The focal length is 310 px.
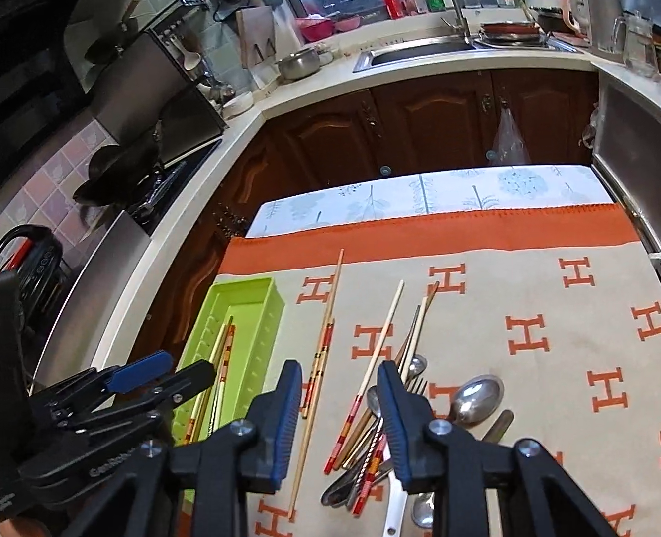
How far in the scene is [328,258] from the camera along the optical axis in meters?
0.447

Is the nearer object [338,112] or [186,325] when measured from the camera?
[186,325]

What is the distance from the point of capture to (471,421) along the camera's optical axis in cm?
22.9

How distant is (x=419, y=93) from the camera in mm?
761

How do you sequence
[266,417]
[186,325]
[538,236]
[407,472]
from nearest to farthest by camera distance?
[407,472], [266,417], [538,236], [186,325]

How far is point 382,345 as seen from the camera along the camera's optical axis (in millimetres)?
326

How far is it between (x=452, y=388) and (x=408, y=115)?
81.8cm

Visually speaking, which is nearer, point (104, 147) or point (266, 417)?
point (266, 417)

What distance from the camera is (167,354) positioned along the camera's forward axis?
20.5 centimetres

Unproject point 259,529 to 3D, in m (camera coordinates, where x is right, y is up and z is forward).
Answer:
(-0.079, -0.273, 0.226)

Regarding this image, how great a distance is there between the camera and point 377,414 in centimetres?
27.0

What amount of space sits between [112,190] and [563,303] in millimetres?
945

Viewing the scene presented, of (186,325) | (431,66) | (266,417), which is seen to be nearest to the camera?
(266,417)

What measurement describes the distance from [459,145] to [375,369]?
83.6cm

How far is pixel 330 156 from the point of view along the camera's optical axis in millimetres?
982

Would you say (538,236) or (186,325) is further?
(186,325)

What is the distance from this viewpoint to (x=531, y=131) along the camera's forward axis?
2.455 feet

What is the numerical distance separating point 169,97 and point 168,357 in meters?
0.878

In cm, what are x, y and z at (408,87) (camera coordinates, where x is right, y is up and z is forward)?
(22.0, 53.3, 75.2)

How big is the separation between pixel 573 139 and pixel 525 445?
111.3cm

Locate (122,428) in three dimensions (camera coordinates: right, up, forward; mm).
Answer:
(-93, -68, 97)

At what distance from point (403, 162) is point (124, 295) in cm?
88.6

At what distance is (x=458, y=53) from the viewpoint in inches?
26.75
